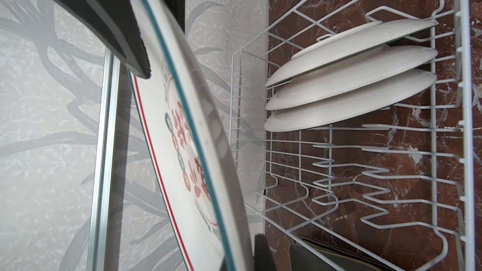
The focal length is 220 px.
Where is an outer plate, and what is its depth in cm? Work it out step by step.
Location: (384, 93)
Endpoints: (347, 92), (354, 116)
Size in pixels = √((354 - 347)² + (116 - 92)²) = 25 px
Physical size ≈ 2.1 cm
Distance from the camera = focal length · physical size / size in pixels = 220 · 2.1 / 25 = 18.5 cm
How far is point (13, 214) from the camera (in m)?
0.409
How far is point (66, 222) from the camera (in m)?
0.442
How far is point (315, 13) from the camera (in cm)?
46.3
